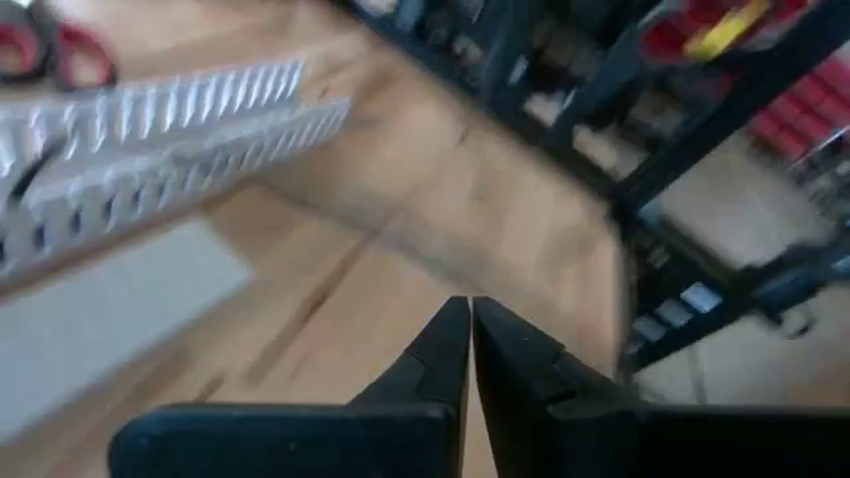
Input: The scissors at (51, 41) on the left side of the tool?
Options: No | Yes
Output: Yes
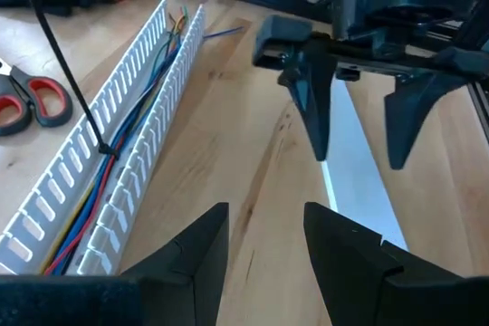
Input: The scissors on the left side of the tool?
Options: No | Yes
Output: Yes
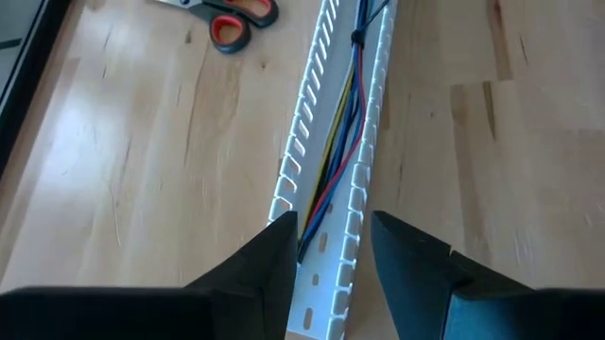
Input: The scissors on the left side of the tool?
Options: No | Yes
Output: Yes
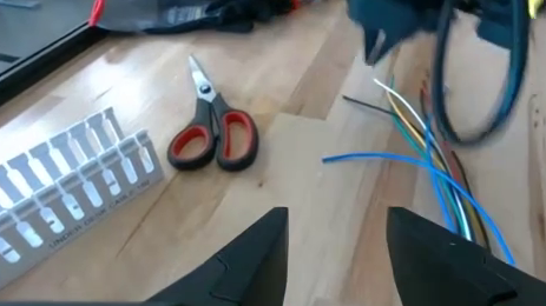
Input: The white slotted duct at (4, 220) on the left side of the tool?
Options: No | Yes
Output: Yes
